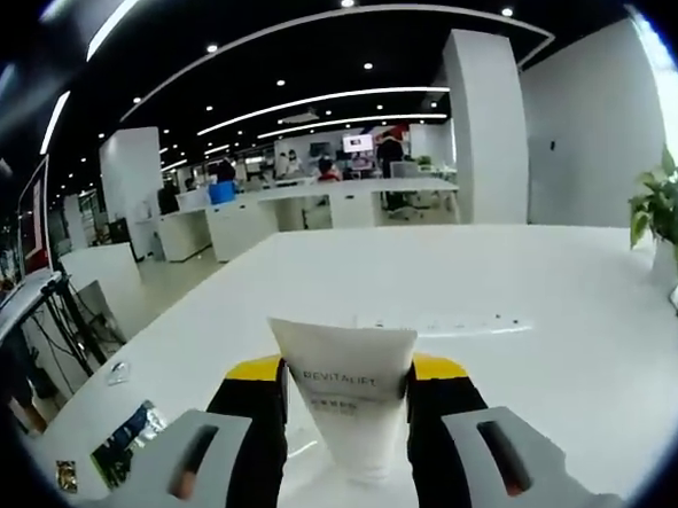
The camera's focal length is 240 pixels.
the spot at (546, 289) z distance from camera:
37cm.
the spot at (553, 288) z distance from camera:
37cm.
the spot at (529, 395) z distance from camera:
19cm.
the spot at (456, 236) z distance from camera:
73cm.
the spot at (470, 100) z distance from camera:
172cm.
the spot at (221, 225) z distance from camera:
271cm.
